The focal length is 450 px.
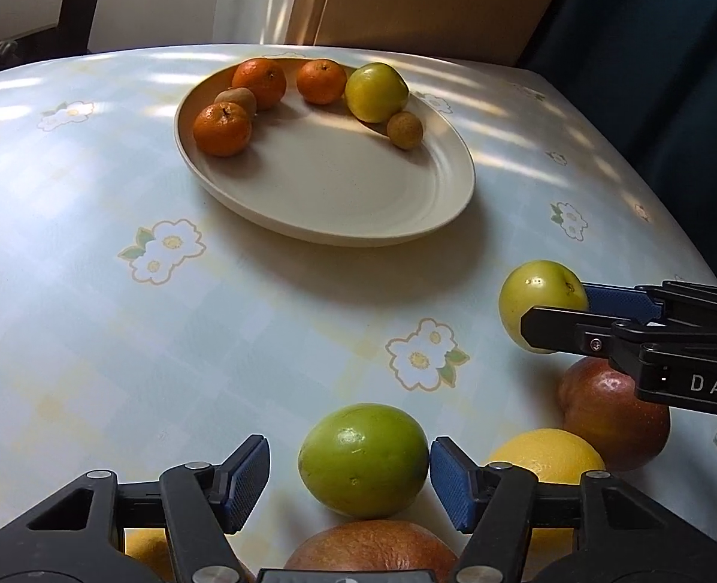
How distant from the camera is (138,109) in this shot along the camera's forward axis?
282 millimetres

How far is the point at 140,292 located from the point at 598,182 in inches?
16.81

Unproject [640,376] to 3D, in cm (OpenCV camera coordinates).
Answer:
(9.9, 2.7, 13.2)

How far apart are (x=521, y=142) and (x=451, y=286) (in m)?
0.226

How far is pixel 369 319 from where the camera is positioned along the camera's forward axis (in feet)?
0.757

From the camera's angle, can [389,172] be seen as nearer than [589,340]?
No

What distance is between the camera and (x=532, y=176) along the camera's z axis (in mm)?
368

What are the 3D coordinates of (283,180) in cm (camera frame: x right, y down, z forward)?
(-4.6, -6.9, 26.8)

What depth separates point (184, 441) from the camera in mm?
169

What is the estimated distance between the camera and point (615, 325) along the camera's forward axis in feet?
0.525

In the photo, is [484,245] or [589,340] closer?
[589,340]

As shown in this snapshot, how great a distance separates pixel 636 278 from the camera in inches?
13.17

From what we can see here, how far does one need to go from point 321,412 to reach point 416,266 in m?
0.108

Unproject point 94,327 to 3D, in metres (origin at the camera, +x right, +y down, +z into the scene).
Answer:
(-0.124, 0.014, 0.184)

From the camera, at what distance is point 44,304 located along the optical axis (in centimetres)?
18.2

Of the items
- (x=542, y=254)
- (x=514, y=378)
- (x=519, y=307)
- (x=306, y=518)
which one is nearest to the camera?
(x=306, y=518)

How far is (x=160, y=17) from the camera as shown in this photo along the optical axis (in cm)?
81.0

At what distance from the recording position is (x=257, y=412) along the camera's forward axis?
18.6 cm

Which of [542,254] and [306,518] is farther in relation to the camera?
[542,254]

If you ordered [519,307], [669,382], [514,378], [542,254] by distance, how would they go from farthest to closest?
[542,254]
[514,378]
[519,307]
[669,382]

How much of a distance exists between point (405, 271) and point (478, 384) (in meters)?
0.076

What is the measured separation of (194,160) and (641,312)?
25.9cm

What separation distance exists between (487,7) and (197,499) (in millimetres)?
599
